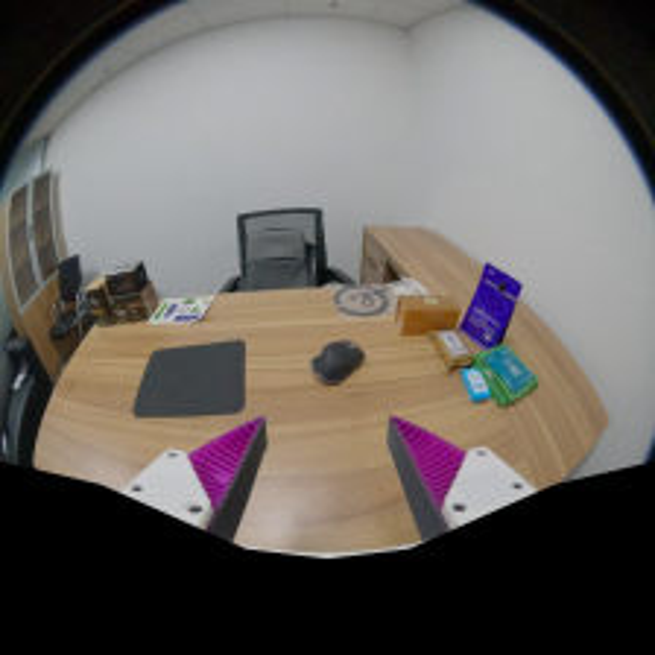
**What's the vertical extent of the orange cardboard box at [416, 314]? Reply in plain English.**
The orange cardboard box at [416, 314] stands 78 millimetres high.

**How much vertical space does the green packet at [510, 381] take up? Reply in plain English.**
As it sits, the green packet at [510, 381] is 35 millimetres tall.

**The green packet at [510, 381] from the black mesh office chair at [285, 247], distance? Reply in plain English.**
The green packet at [510, 381] and the black mesh office chair at [285, 247] are 991 millimetres apart.

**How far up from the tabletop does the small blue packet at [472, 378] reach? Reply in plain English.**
The small blue packet at [472, 378] stands 23 millimetres high.

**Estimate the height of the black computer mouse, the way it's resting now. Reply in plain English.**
As it sits, the black computer mouse is 45 millimetres tall.

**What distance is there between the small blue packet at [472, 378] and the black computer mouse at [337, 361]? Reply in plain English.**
The small blue packet at [472, 378] and the black computer mouse at [337, 361] sit about 285 millimetres from each other.

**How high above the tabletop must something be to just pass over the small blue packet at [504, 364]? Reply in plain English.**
Measured up from the tabletop, the highest point of the small blue packet at [504, 364] is at 35 millimetres.

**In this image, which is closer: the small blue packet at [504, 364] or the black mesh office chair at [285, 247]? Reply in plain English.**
Comparing the small blue packet at [504, 364] with the black mesh office chair at [285, 247], the nearer to the camera is the small blue packet.

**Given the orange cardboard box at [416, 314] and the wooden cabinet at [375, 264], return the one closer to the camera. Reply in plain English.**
In the comparison between the orange cardboard box at [416, 314] and the wooden cabinet at [375, 264], the closer to the camera is the orange cardboard box.

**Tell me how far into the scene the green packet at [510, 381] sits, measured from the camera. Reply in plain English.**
The depth at the green packet at [510, 381] is 436 millimetres.

